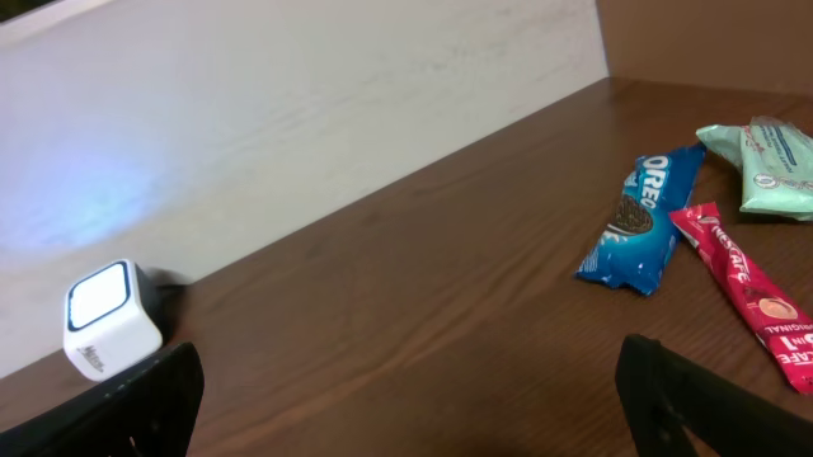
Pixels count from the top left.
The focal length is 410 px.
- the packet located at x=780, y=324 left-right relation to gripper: right
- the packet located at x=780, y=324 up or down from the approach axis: down
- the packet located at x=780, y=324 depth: 24.1 centimeters
